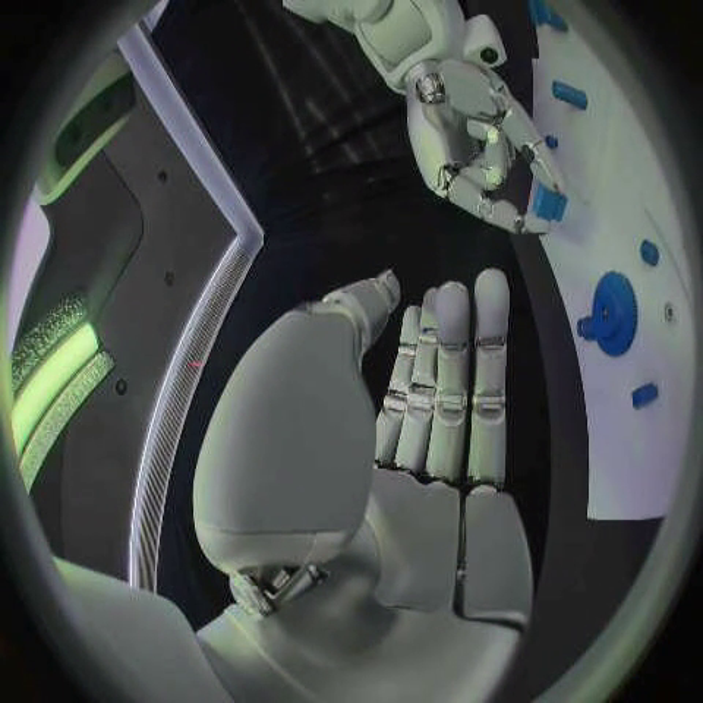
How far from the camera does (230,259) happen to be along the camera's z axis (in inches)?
56.80

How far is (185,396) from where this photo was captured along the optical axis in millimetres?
1116

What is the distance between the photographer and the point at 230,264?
143.7cm

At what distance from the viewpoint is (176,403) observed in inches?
41.65
